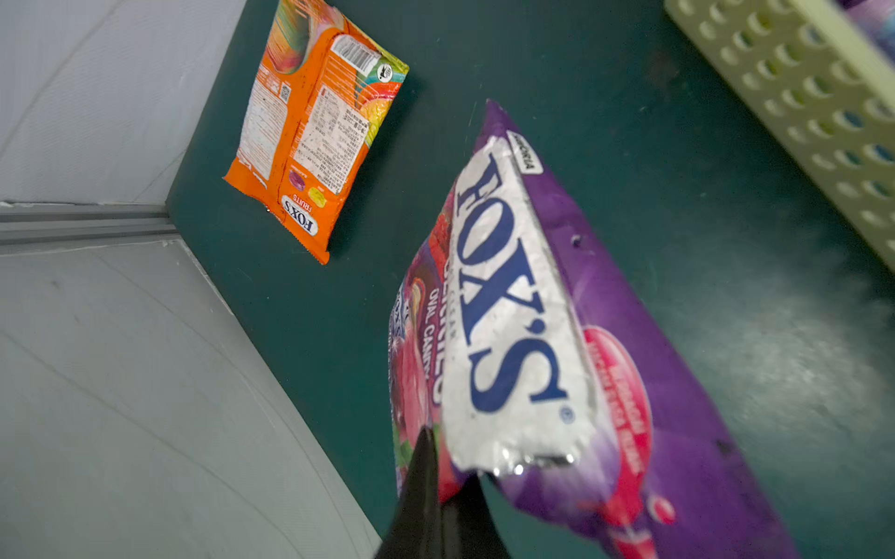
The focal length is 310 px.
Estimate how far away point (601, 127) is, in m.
0.18
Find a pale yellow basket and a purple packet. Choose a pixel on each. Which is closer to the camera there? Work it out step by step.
Pale yellow basket: at (790, 53), depth ≈ 11.1 cm
Purple packet: at (564, 402), depth ≈ 5.6 cm
Comparison: 5.6 < 11.1
Closer to the camera: purple packet
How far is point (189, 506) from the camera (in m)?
0.27
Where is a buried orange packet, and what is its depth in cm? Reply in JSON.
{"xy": [327, 80], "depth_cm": 22.4}
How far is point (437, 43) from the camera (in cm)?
21.3
